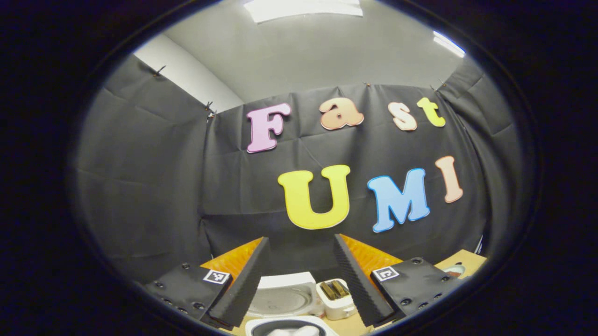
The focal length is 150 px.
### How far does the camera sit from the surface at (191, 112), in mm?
771 millimeters

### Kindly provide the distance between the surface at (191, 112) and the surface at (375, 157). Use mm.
1210 millimeters

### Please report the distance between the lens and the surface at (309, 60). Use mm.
1526 millimeters

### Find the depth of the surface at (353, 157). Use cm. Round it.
73 centimeters

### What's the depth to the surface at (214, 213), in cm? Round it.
72 centimeters

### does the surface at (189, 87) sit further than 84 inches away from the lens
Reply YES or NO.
NO

